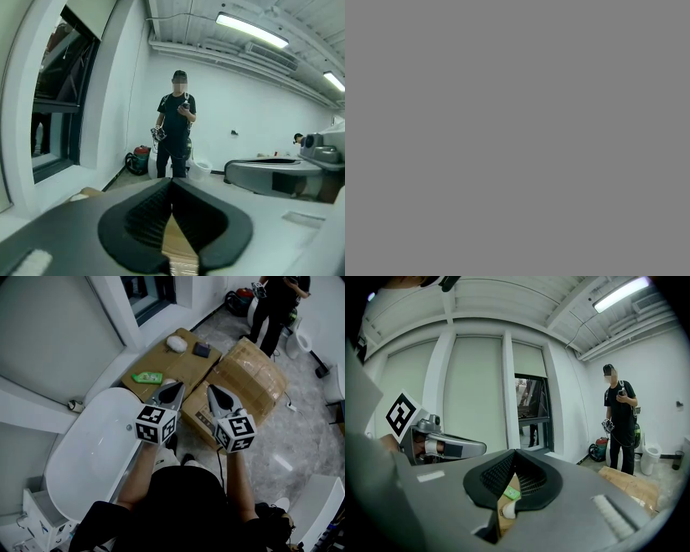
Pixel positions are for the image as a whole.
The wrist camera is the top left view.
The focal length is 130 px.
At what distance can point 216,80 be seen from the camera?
255.0 cm

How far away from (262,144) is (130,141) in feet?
10.250

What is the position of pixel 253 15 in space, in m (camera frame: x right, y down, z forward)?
(1.230, -1.785, 1.154)

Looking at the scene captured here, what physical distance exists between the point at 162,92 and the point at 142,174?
171.2cm

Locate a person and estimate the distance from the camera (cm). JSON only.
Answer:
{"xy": [176, 125], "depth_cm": 148.3}

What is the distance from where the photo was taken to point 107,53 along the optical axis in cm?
107.5

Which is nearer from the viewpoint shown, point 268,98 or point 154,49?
point 154,49

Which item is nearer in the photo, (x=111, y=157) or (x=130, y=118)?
(x=111, y=157)

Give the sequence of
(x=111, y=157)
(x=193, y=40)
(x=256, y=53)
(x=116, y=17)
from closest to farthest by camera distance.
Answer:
1. (x=116, y=17)
2. (x=111, y=157)
3. (x=256, y=53)
4. (x=193, y=40)

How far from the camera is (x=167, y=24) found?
1.819 meters

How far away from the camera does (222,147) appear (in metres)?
2.812

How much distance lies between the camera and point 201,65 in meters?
2.484

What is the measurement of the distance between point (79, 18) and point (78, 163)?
144.7cm

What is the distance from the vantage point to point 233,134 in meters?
2.770

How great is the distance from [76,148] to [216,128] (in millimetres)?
2564

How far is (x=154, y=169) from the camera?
215.4 cm

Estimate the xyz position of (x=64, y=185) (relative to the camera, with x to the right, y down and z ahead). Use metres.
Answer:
(-0.931, 0.442, 0.891)

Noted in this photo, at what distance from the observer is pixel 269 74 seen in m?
2.194
